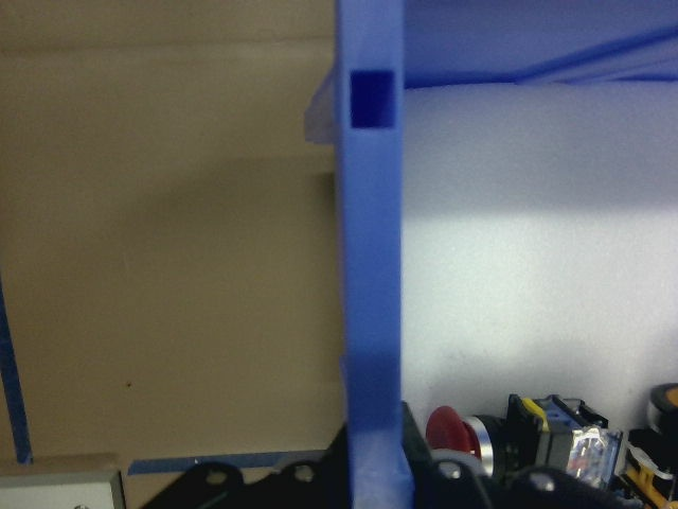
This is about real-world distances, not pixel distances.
Q: distance between the point at [202, 183] and the point at [281, 479]?
=> 19.8 cm
Q: distance between the point at [146, 432] and the point at [285, 222]?
=> 15.9 cm
Q: distance between the point at [102, 411] and the point at [153, 151]?
=> 16.2 cm
Camera distance of the point at [102, 411]?
=> 30.0 cm
From the camera's viewpoint, is the point at [153, 151] closer in than the point at [281, 479]?
=> No
the point at [202, 183] further than 60 cm from cam
=> No
From the camera, how far is the point at [146, 432]?
=> 30.5 cm
Is the point at [285, 222] at less than 60 cm from the camera?
=> Yes
